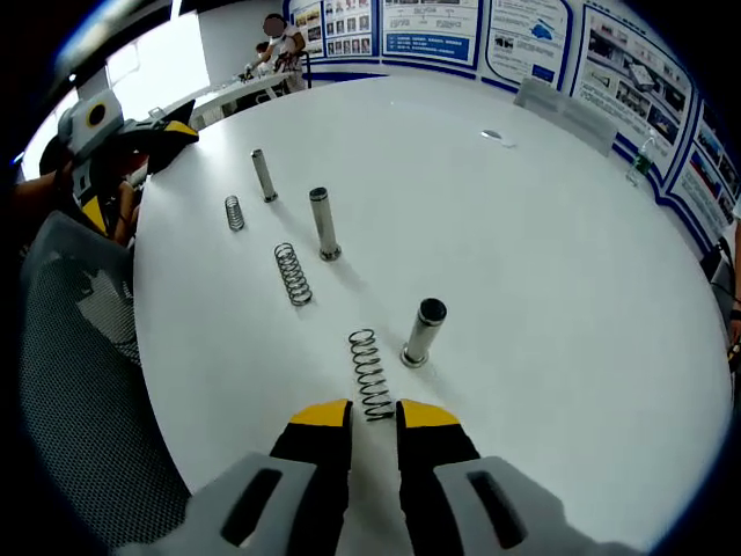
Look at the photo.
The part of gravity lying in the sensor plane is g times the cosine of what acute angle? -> 54 degrees
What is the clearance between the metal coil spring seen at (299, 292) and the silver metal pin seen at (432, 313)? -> 7.0 cm
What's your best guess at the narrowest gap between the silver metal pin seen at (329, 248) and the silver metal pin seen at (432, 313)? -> 8.5 cm
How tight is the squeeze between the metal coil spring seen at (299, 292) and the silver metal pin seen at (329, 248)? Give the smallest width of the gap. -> 1.7 cm
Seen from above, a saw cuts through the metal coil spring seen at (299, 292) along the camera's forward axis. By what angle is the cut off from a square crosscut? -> 63 degrees
